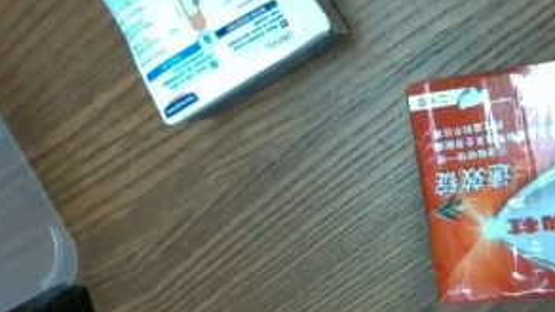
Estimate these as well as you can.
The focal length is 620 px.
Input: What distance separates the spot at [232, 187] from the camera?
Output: Depth: 29.7 centimeters.
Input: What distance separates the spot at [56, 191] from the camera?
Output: Depth: 33.1 centimeters.
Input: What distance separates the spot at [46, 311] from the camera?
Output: Depth: 9.4 centimeters.
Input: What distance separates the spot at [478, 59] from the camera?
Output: Depth: 25.1 centimeters.
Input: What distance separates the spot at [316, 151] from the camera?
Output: Depth: 28.1 centimeters.
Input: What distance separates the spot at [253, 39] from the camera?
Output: Depth: 24.7 centimeters.
